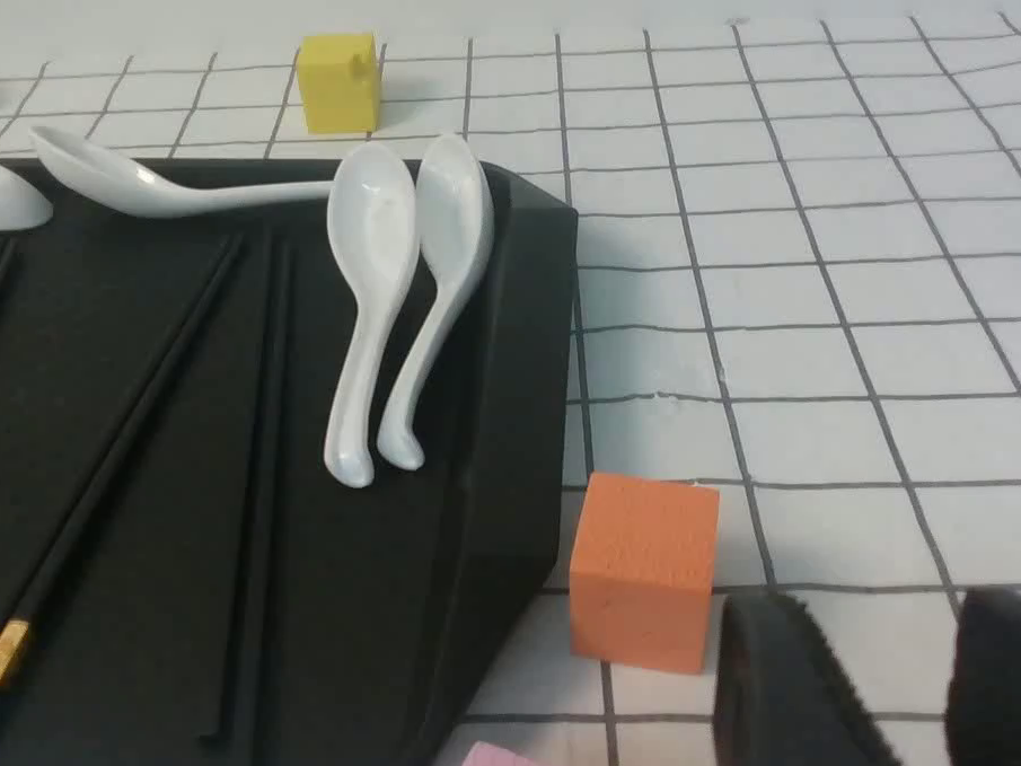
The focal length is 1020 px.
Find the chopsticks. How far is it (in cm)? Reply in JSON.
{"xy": [93, 485], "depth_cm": 34.7}
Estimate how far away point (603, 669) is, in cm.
28.1
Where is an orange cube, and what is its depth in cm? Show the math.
Location: (645, 571)
Endpoints: (631, 666), (651, 480)
Size in pixels = sqrt((651 - 631)**2 + (666 - 480)**2) = 187 px
Physical size ~ 5.1 cm
Distance from the camera = focal length * physical size / size in pixels = 1020 * 5.1 / 187 = 27.8 cm
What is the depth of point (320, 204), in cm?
47.0
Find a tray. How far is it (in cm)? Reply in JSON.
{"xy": [398, 563], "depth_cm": 31.3}
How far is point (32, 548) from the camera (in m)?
0.33
